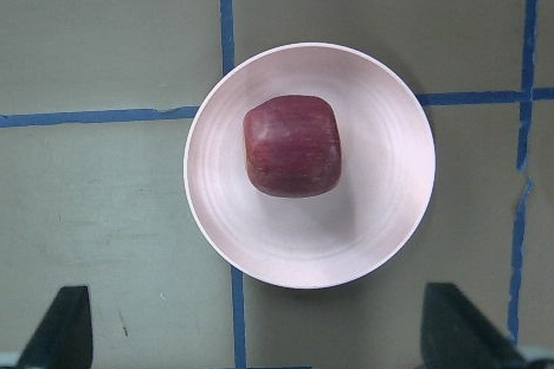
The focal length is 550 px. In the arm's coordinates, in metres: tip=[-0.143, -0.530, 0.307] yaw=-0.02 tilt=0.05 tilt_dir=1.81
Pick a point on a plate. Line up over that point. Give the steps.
Plate: at (326, 240)
Where the gripper would land: (243, 165)
Gap right in the picture ≈ 0.070 m
Gap up in the picture ≈ -0.075 m
Picture right, in the arm's axes = (cos(yaw), sin(yaw)) = (cos(-0.02), sin(-0.02)) = (1.000, -0.020)
Picture up, in the arm's axes = (-sin(yaw), cos(yaw)) = (0.020, 1.000)
Move = gap right × picture right + gap up × picture up = 0.070 × (1.000, -0.020) + (-0.075) × (0.020, 1.000) = (0.069, -0.076) m
Target = tip + move = (-0.143, -0.530) + (0.069, -0.076) = (-0.074, -0.606) m
Length of the move = √(0.069² + (-0.076)²) = 0.103 m
Lined up already (within 0.02 m)? 0.103 ≥ 0.02, so no
